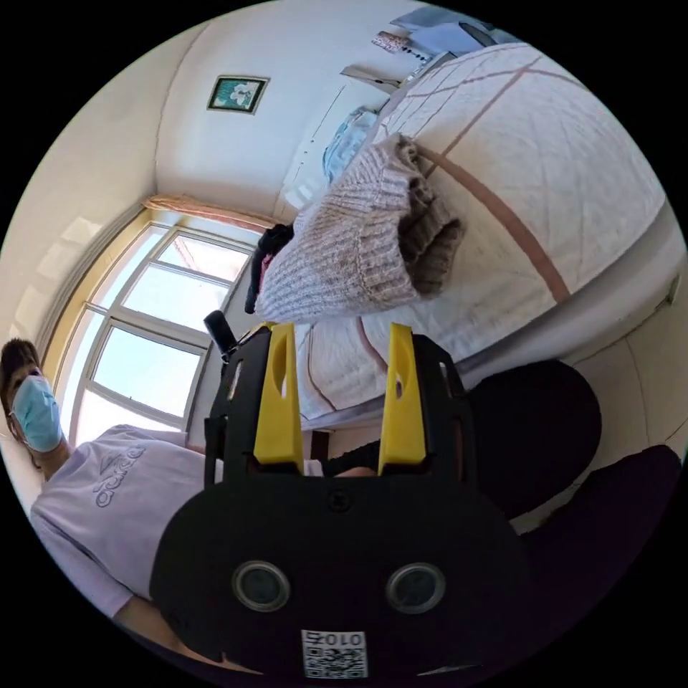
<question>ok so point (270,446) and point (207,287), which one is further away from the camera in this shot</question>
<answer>Point (207,287) lies farther out.</answer>
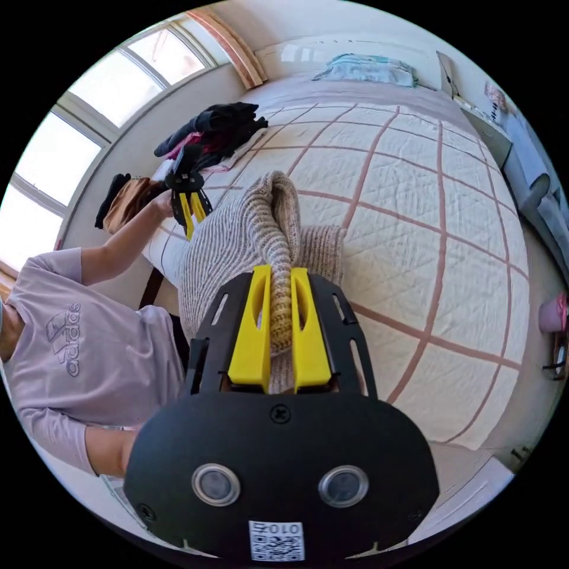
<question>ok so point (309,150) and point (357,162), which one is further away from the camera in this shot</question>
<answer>Point (309,150) lies farther out.</answer>
